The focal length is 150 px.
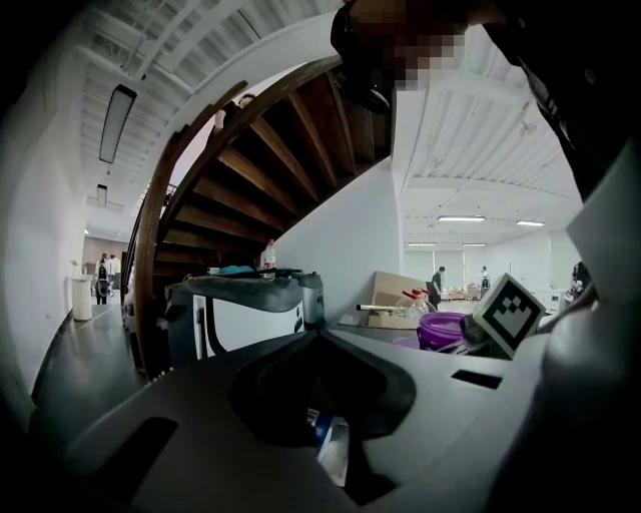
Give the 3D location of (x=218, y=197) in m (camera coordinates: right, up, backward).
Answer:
(-0.718, 0.441, -0.976)

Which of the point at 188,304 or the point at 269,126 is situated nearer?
the point at 188,304

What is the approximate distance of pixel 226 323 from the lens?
0.479m

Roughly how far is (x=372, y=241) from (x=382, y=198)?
0.511 meters

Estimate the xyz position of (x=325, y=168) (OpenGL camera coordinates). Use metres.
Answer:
(0.091, 0.826, -1.298)

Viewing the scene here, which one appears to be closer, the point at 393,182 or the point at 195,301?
the point at 195,301

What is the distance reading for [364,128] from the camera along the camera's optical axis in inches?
42.03

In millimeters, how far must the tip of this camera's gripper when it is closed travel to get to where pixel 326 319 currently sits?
1692

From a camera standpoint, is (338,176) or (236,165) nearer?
(236,165)

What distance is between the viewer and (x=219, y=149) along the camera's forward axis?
0.669 meters

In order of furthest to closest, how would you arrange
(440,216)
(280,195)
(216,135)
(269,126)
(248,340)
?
(440,216) > (280,195) > (269,126) > (216,135) > (248,340)

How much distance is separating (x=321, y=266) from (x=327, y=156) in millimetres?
1140

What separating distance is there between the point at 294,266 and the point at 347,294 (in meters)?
0.697

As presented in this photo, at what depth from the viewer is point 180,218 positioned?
88.2cm

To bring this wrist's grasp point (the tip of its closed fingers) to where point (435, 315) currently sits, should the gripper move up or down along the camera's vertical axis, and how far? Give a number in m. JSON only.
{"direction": "down", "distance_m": 0.109}

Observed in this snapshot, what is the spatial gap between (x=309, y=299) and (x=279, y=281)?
2.017ft

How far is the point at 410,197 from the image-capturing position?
8.338 ft

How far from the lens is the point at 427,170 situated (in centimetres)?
174.7

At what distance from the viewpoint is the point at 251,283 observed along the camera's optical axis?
588mm

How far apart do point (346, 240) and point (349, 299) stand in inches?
25.48

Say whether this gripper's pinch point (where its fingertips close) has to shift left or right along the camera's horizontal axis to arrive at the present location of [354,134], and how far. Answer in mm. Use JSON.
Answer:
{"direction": "right", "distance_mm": 351}

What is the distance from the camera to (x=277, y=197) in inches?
52.12

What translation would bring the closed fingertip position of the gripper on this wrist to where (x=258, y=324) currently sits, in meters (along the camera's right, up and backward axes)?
(-0.209, -0.187, -0.386)

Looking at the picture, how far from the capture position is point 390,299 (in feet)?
4.186

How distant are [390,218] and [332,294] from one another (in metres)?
1.062

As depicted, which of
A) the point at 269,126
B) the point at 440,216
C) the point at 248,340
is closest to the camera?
the point at 248,340

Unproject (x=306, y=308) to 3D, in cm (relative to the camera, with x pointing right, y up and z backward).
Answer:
(-6.8, -41.9, -119.6)
